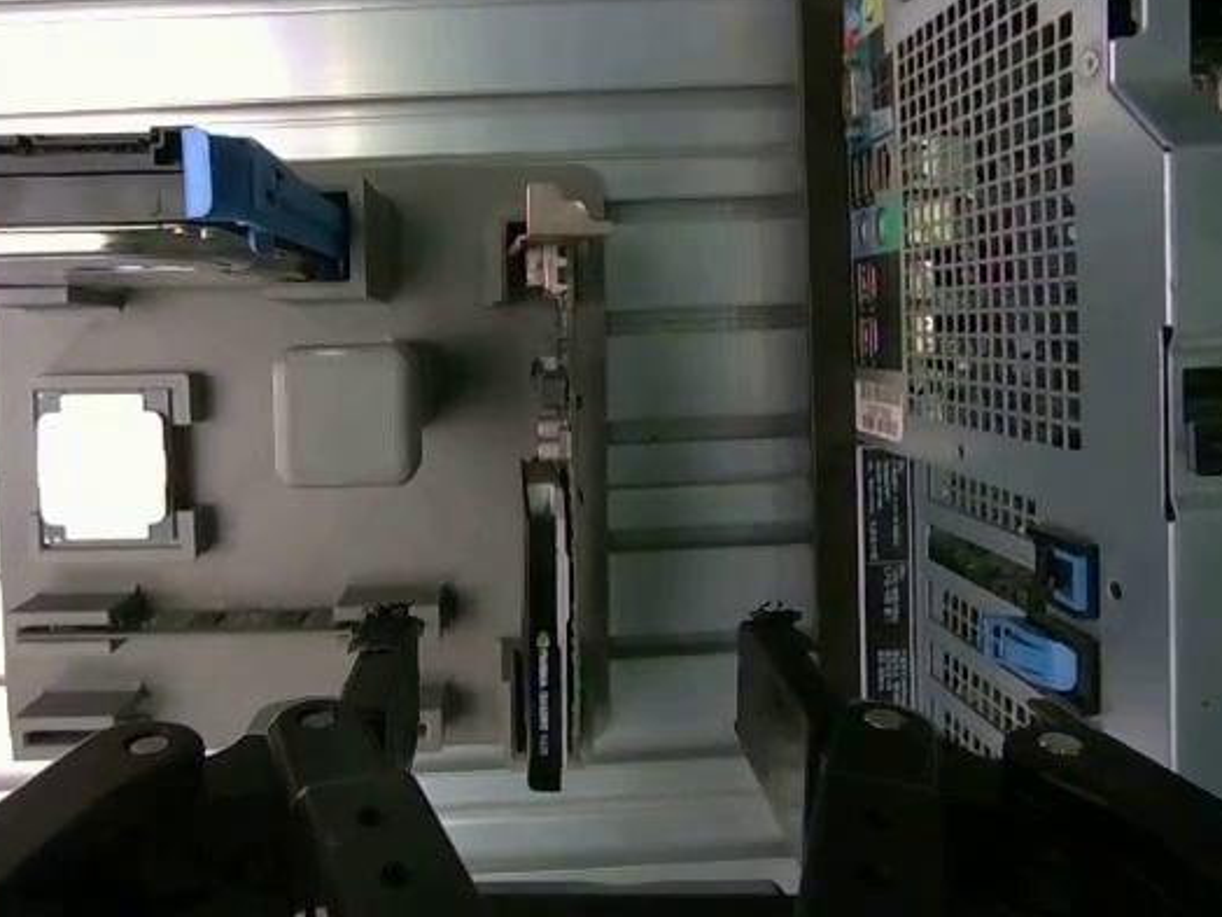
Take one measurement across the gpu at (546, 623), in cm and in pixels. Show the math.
Real size ≈ 9.6 cm
Opposite edges: (546, 460), (548, 792)
Size in the image = √((548 − 546)² + (792 − 460)²) = 332 px
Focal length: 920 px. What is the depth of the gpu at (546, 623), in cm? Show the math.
Depth = focal length × real size / size in the image = 920 × 9.6 / 332 = 26.6 cm
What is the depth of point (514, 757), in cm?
30.1
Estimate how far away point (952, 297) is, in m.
0.246
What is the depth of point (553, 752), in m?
0.261
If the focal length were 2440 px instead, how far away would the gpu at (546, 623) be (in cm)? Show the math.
Depth = focal length × real size / size in the image = 2440 × 9.6 / 332 = 70.6 cm
